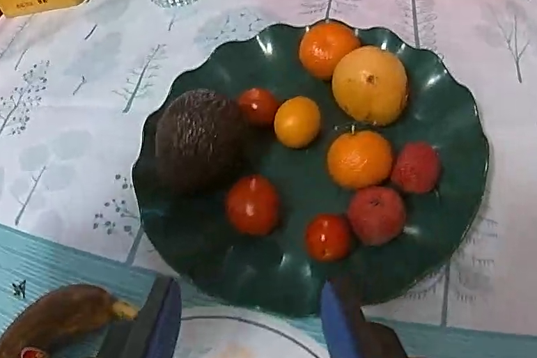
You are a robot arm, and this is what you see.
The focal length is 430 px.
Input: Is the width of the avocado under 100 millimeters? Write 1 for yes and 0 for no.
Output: 1
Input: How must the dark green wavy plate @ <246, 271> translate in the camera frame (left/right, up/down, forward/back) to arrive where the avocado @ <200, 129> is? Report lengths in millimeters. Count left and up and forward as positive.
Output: [29, 86, 12]
